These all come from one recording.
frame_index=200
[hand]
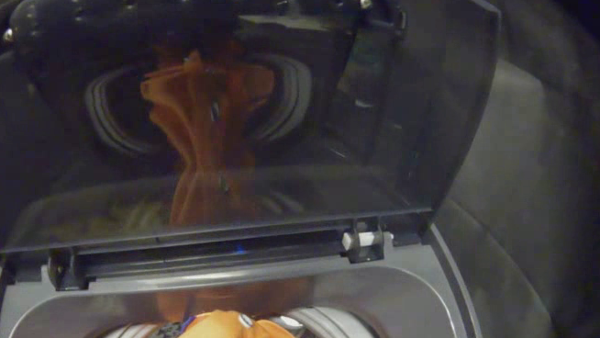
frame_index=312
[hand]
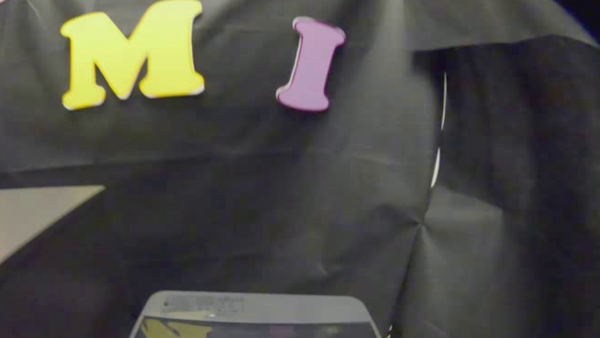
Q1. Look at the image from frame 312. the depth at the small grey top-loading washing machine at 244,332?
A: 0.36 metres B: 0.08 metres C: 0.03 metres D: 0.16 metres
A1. A

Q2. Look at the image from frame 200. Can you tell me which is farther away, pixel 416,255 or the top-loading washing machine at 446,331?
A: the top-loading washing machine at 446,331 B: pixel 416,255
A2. B

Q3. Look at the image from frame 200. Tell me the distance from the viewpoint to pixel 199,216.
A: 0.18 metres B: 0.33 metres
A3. A

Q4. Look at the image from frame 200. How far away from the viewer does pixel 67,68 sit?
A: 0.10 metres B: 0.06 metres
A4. A

